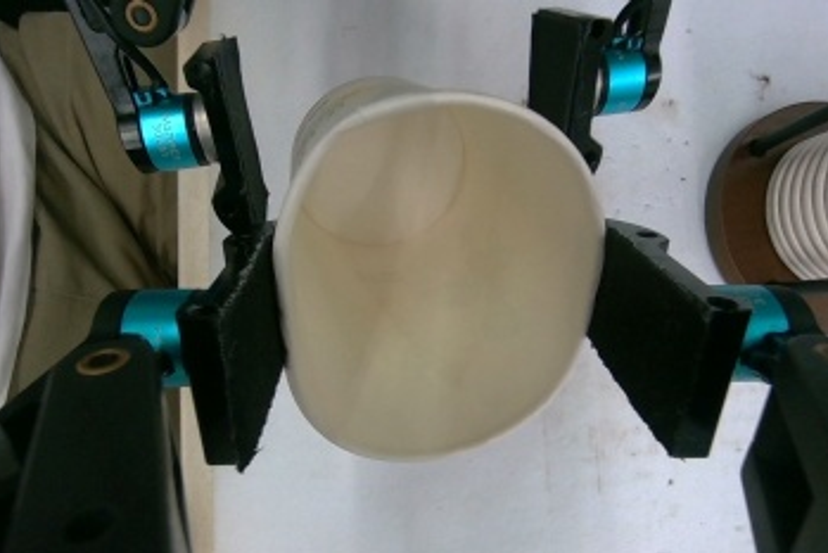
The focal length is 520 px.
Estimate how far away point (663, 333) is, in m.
0.085
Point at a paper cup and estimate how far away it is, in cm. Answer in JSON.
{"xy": [437, 245], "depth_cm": 16.1}
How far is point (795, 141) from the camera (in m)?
0.230
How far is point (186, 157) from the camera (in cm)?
11.2
